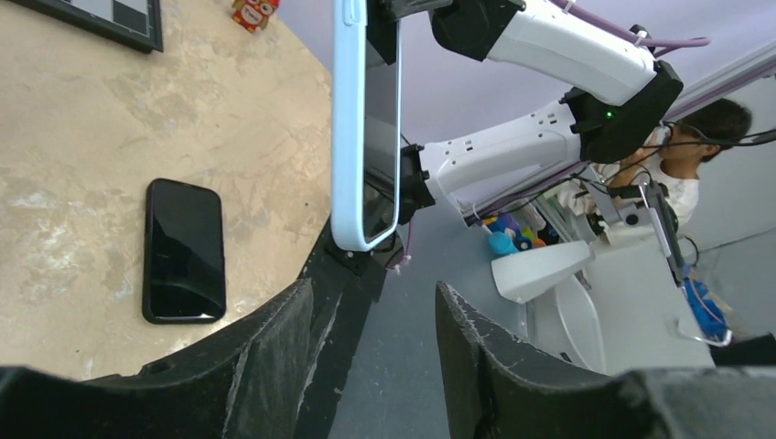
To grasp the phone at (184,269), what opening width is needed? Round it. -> 7 centimeters
